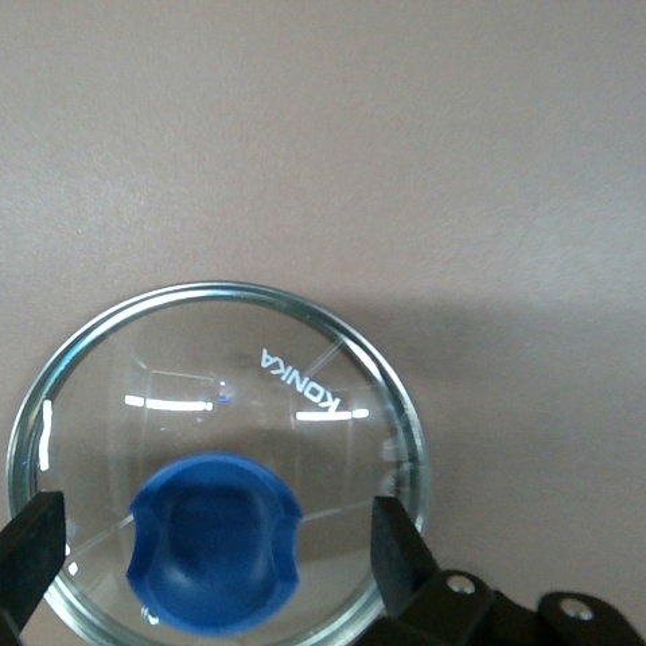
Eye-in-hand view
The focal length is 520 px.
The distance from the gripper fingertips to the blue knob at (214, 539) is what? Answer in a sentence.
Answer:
The Euclidean distance from the gripper fingertips to the blue knob at (214, 539) is 7 mm.
